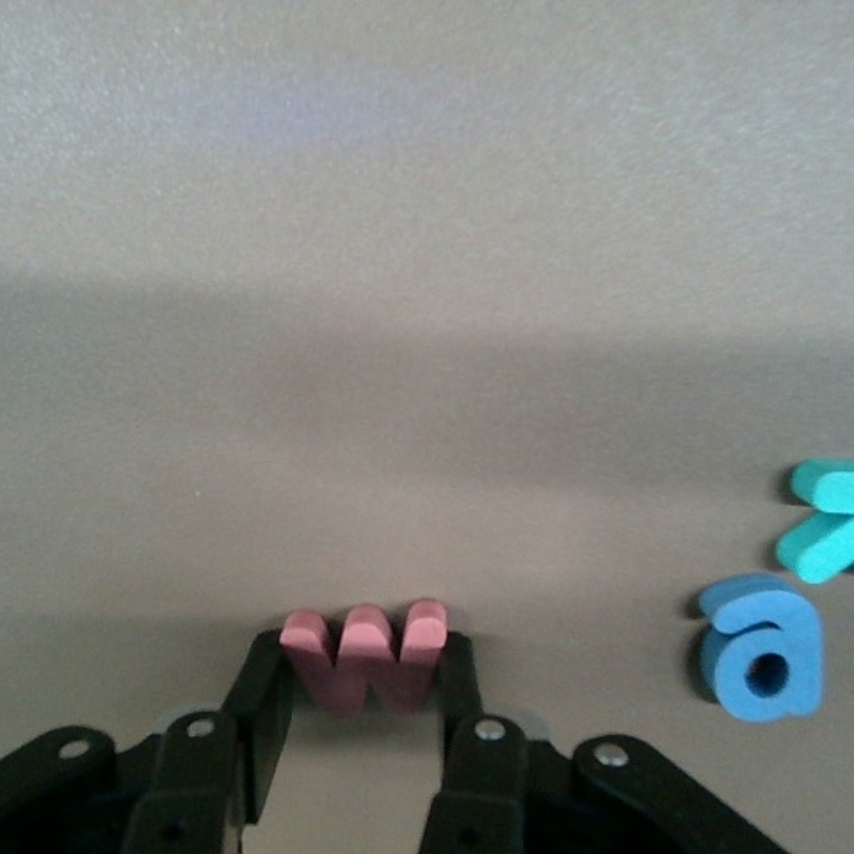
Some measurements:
The small blue letter at x=762, y=648 width? -> around 25 mm
What distance is the small blue letter at x=762, y=648 from the camera at? -> around 149 mm
